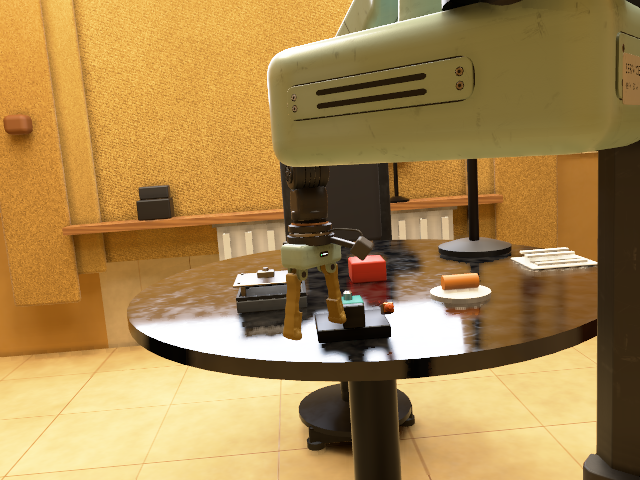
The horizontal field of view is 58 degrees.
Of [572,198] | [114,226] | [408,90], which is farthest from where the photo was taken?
[572,198]

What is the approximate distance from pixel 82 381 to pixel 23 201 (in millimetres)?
1011

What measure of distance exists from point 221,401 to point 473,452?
3.743 feet

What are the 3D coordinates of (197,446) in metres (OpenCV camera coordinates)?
(-0.471, 0.794, 2.204)

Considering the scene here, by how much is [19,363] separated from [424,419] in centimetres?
237.3

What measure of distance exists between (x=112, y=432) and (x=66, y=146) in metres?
1.56

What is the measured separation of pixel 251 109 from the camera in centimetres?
314.3

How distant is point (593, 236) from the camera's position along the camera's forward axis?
11.577 ft

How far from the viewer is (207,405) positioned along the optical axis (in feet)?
8.41

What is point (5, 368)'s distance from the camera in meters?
3.23

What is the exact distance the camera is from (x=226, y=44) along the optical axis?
3.08 m

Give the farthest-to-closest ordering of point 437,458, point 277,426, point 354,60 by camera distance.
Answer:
point 277,426 > point 437,458 > point 354,60

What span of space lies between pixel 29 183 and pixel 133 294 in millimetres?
846

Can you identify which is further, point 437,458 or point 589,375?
point 589,375

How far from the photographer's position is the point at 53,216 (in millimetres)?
3091

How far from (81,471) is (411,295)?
1562 mm

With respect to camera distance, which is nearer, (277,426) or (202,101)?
(277,426)

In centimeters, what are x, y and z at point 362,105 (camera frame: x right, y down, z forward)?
(2.5, -7.8, 33.4)

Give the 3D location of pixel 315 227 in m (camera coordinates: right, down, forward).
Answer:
(-0.006, -0.018, 0.809)

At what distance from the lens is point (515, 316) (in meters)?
1.00

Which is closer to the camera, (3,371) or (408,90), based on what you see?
(408,90)

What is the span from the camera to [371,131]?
0.34 meters

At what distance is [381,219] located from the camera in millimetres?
2323
